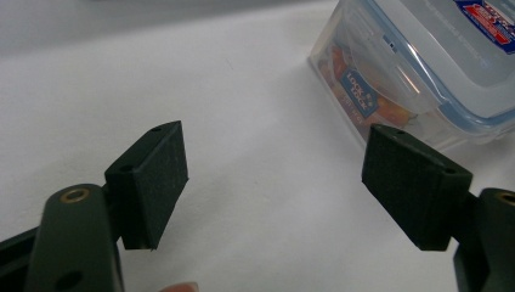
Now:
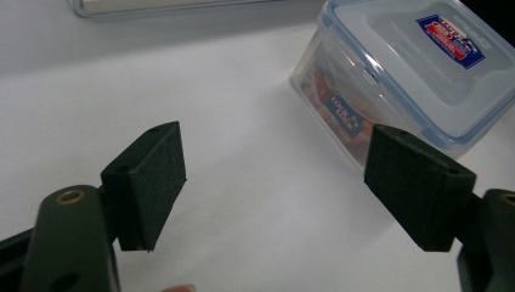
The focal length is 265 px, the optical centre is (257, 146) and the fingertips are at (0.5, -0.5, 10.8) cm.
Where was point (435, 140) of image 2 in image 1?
[460, 121]
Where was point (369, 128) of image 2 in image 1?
[385, 107]
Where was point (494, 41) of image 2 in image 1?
out of view
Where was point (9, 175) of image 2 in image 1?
[13, 173]
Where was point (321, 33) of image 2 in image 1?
[343, 4]
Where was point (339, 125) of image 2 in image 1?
[352, 106]
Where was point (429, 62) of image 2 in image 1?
[461, 40]
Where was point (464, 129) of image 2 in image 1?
[495, 110]
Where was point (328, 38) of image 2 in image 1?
[348, 5]
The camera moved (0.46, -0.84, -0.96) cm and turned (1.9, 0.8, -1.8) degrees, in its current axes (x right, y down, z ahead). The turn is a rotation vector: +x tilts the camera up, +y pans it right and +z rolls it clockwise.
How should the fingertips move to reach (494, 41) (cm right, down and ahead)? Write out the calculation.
In image 1: out of view, so can't triangulate
Depth ~ 23.3 cm
Right of the camera ~ 21.1 cm
Down from the camera ~ -9.3 cm
Offset = (right, down, depth) - fingertips = (21.1, -9.3, 23.3) - (0.5, -0.5, 10.8) = (20.6, -8.8, 12.5) cm
Is that point where the fingertips would close? no
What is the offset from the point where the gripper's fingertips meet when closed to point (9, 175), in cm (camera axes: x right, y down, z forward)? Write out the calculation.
In image 1: (13, 173)
Lens distortion: small
Corrected for the turn = (13, 173) rotated by (-1.9, -0.8, 1.8) degrees = (4, 174)
Shift in x = 4 - 9 = -5 px, too small to triangulate
Depth ~ 12.7 cm
Right of the camera ~ -12.1 cm
Down from the camera ~ 1.4 cm
Offset = (right, down, depth) - fingertips = (-12.1, 1.4, 12.7) - (0.5, -0.5, 10.8) = (-12.6, 1.9, 1.9) cm
Is that point where the fingertips would close? no
